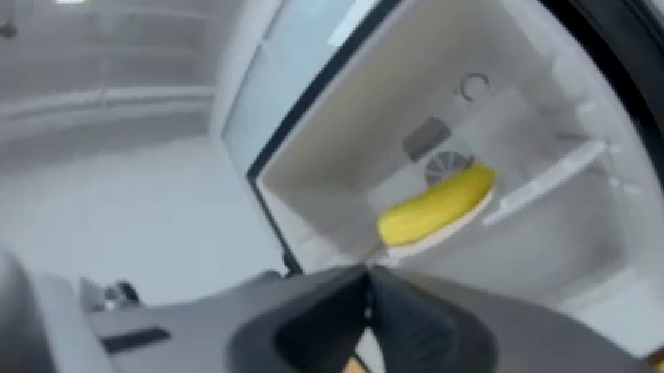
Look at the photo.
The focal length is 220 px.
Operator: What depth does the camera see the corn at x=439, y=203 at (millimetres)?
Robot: 238 millimetres
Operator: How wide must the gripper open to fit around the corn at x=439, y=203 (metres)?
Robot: 0.045 metres
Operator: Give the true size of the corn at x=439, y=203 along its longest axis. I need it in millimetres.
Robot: 154 millimetres
